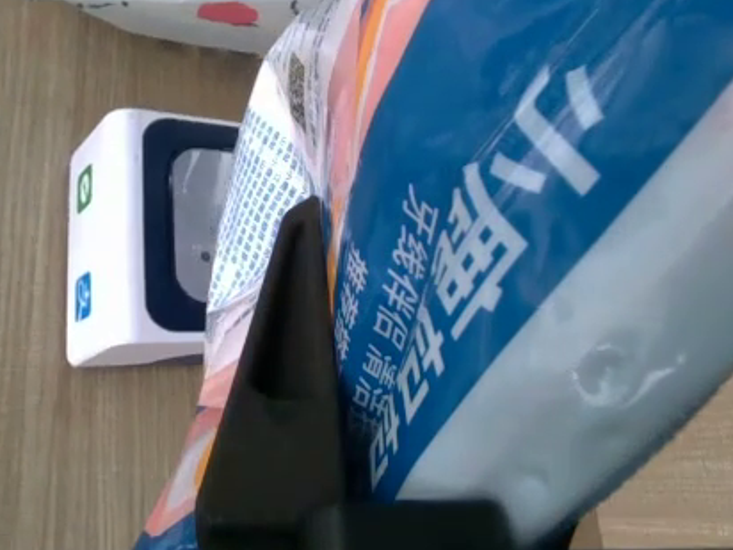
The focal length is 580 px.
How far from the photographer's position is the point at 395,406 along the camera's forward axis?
0.073m

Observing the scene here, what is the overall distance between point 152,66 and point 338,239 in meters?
0.233

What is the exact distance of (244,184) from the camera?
0.141m

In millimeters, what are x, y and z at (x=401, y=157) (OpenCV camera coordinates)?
(4, -15, 73)

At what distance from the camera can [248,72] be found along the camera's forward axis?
312 millimetres

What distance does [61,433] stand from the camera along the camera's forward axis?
0.669 feet

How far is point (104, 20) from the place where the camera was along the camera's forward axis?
260 mm

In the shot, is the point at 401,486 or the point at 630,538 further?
the point at 630,538

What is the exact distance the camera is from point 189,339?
225 mm

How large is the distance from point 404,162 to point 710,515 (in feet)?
1.131

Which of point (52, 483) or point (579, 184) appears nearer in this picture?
point (579, 184)

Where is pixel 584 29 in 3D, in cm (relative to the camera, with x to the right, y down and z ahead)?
(1.9, -2.2, 5.4)

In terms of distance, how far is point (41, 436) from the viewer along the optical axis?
199 mm

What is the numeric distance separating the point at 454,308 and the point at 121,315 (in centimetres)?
17.2

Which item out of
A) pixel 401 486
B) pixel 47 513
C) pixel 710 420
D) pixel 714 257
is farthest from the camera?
pixel 710 420

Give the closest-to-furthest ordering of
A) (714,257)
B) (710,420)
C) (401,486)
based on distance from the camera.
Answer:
(714,257) < (401,486) < (710,420)

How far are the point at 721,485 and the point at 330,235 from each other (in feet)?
1.061

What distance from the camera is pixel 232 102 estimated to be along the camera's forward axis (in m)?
0.299

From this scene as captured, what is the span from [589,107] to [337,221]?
0.045 metres

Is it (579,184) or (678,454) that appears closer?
(579,184)

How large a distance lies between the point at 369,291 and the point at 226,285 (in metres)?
0.070

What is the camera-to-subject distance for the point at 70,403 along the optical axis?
0.684 ft

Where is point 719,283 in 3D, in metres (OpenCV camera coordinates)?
(0.028, 0.001, 0.050)
